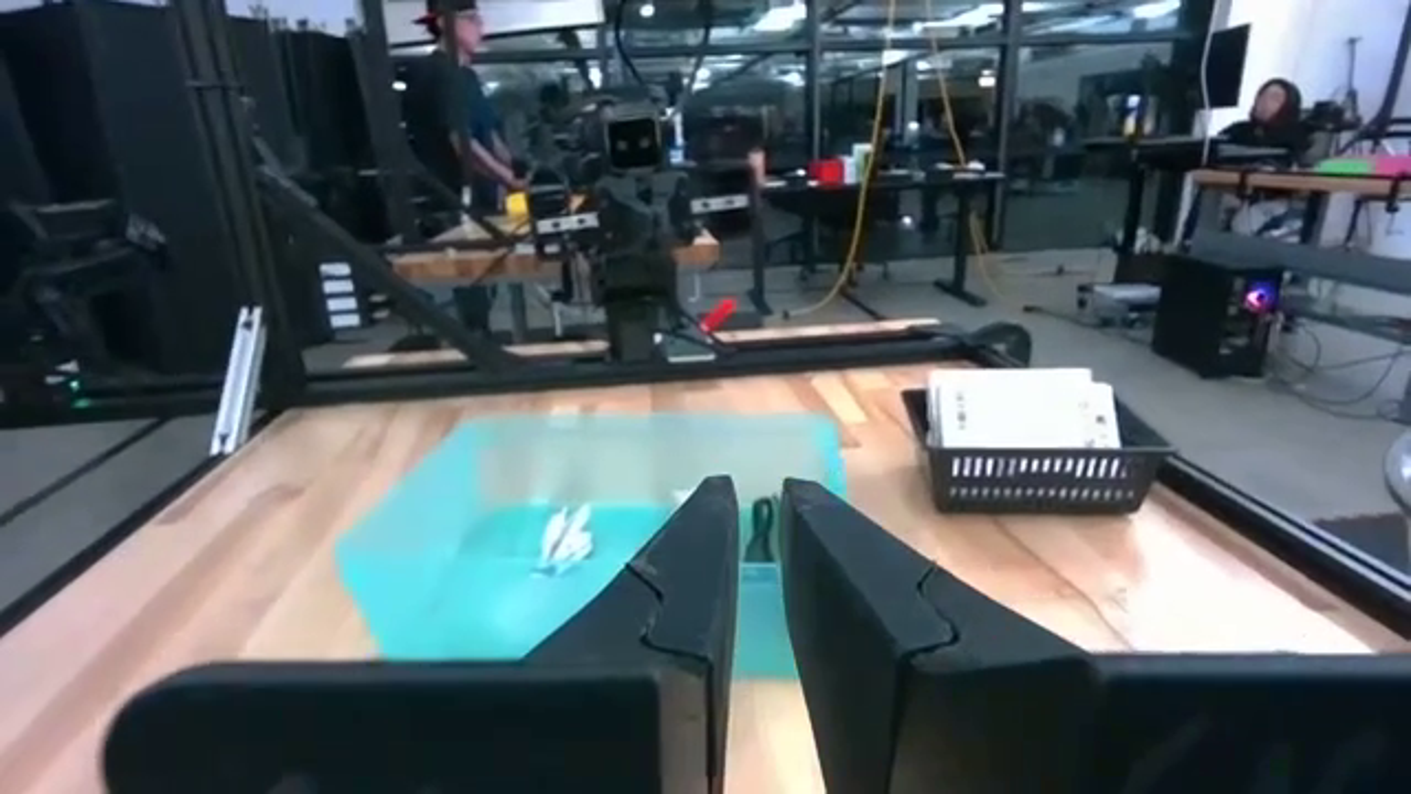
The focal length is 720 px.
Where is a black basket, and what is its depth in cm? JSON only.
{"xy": [986, 481], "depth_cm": 46.7}
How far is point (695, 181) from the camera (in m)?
0.59
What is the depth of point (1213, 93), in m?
3.42
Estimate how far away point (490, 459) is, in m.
0.50
